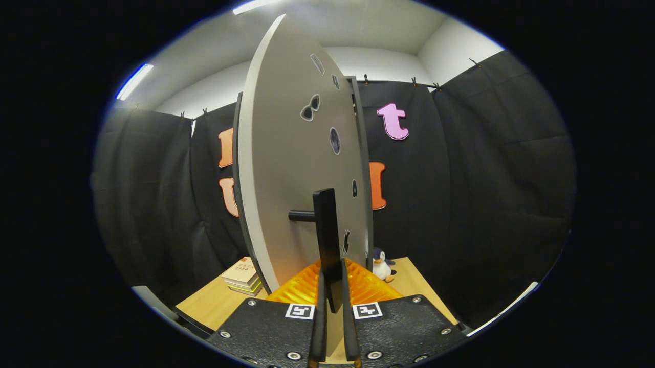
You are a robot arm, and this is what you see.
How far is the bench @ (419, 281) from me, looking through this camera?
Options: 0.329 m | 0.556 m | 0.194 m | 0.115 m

0.556 m

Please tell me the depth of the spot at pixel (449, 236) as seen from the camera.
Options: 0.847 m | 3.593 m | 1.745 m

0.847 m

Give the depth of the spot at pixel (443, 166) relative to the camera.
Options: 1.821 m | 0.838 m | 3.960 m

0.838 m

